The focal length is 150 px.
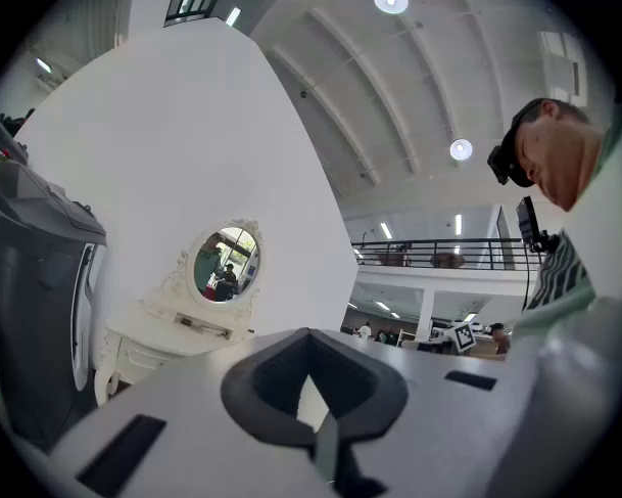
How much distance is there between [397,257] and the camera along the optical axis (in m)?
4.17

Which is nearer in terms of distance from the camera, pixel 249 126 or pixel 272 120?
pixel 249 126

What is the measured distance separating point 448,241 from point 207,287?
5.10m

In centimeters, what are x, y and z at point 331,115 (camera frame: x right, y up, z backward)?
(65.9, 419.3, -396.3)

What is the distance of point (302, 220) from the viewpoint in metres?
1.53

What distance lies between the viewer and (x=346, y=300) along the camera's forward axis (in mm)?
2096

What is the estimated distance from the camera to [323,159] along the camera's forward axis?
5.41 metres

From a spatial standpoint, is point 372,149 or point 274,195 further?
point 372,149

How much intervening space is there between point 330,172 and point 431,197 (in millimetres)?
3873

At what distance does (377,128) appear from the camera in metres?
4.03

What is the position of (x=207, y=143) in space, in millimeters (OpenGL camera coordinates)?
(-758, 792, -890)

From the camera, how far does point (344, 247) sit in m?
2.09

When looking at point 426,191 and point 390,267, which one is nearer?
point 390,267

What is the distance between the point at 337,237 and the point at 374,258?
310.4cm

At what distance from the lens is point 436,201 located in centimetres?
443.7

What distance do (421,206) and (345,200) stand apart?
2946 mm

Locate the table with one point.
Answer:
(150, 345)

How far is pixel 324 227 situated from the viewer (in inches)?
69.82
